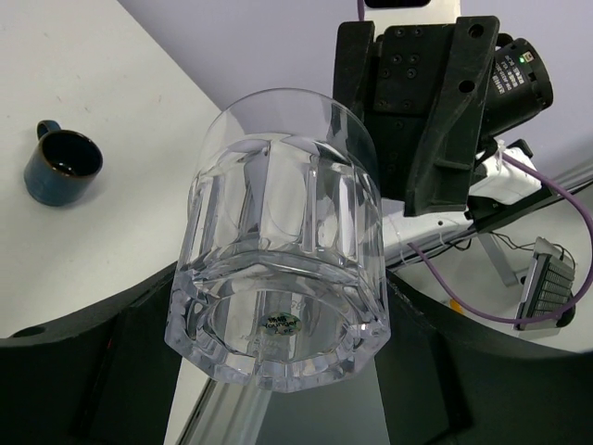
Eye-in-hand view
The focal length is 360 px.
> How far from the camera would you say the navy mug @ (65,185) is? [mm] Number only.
399
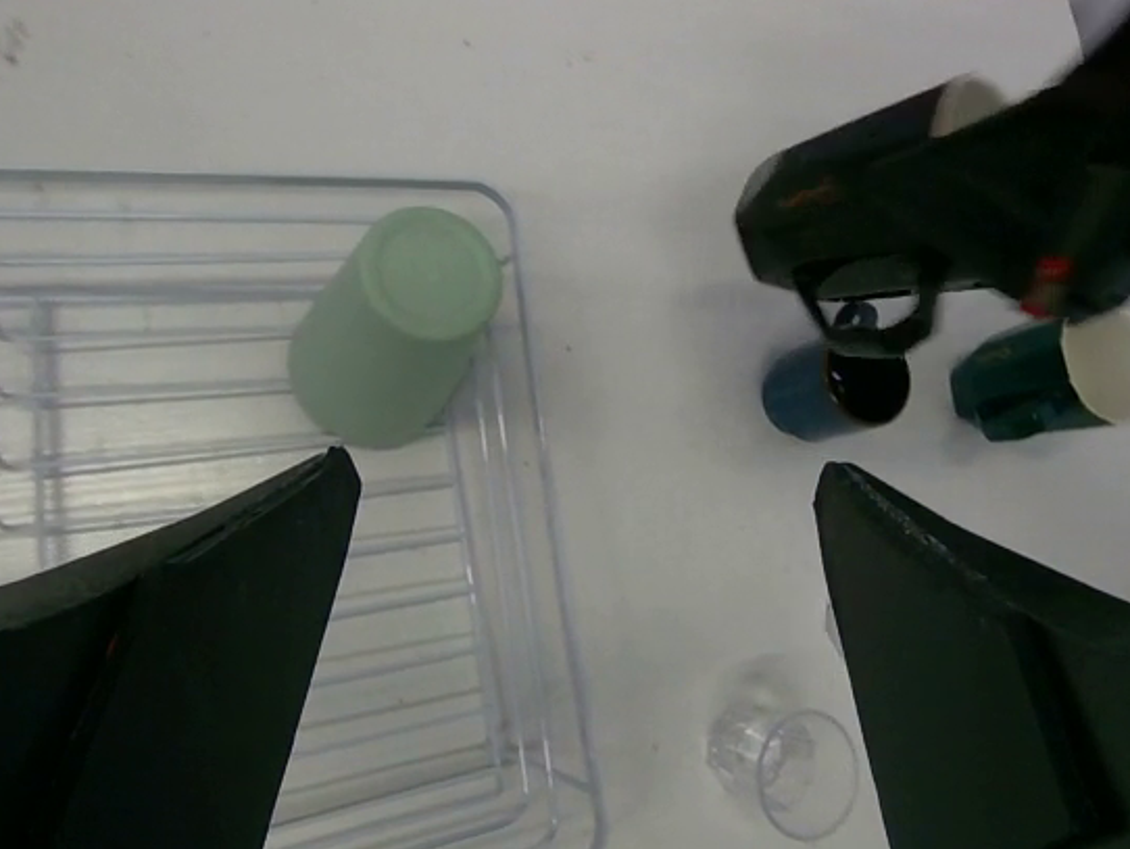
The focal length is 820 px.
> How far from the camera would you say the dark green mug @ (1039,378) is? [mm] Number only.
525
